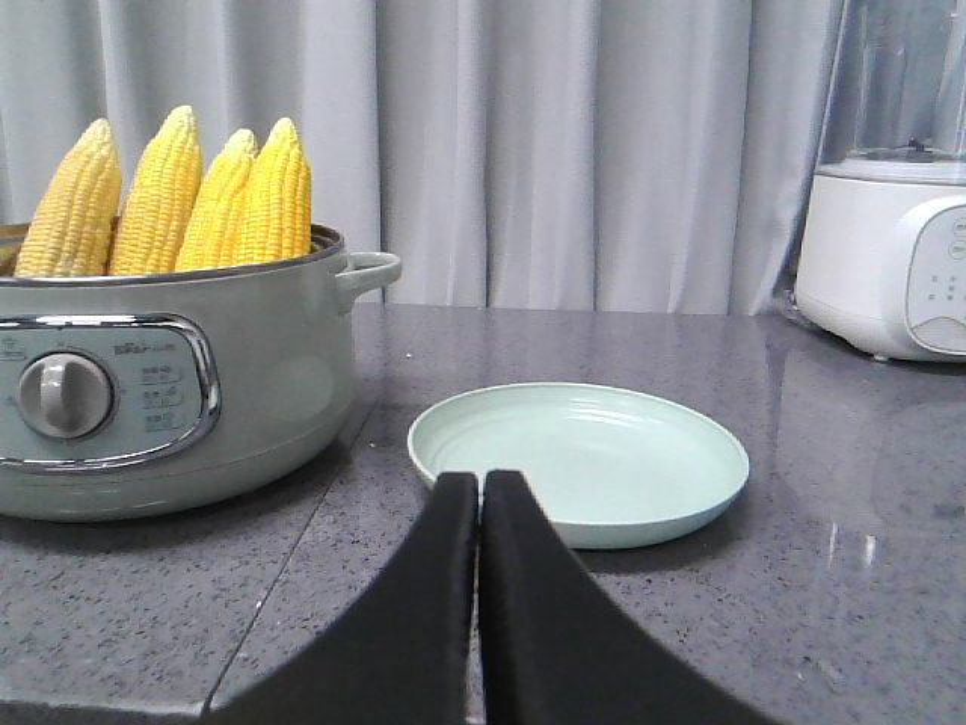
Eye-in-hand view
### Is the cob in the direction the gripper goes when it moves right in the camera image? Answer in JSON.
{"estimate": "no"}

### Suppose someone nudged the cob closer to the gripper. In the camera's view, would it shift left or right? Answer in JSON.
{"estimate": "right"}

